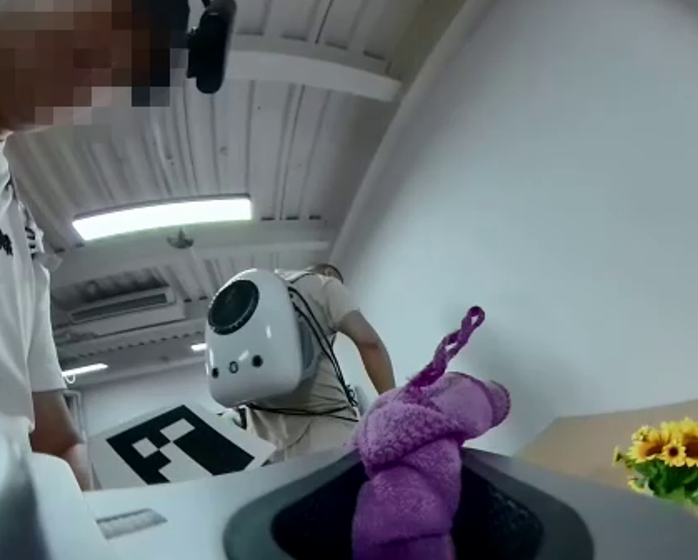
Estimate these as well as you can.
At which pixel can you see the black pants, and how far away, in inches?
no black pants in view
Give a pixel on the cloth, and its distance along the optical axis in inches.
(408, 490), 2.4 inches
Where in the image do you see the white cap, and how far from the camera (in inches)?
no white cap in this image
